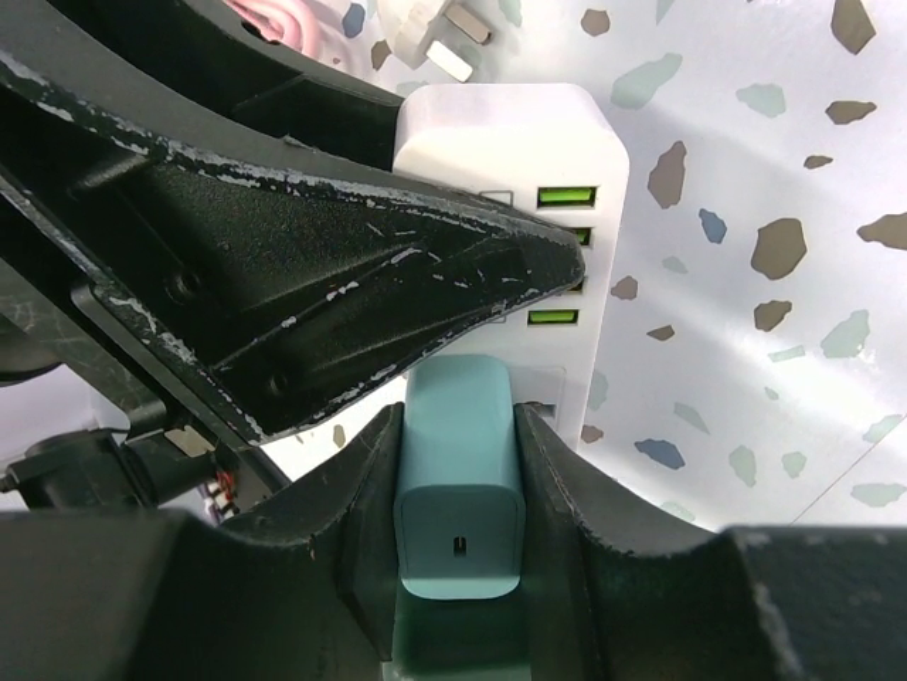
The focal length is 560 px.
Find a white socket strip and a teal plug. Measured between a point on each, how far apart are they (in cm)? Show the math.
White socket strip: at (533, 148), depth ~ 11.2 cm
Teal plug: at (458, 507), depth ~ 11.5 cm
Gap across the image ~ 7.4 cm
Depth gap = 11.5 - 11.2 = 0.3 cm
Total distance = sqrt(gap across the image**2 + depth gap**2) = sqrt(7.4**2 + 0.3**2) = 7.4 cm
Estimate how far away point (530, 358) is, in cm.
14.4
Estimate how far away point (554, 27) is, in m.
0.187
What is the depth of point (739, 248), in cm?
17.4
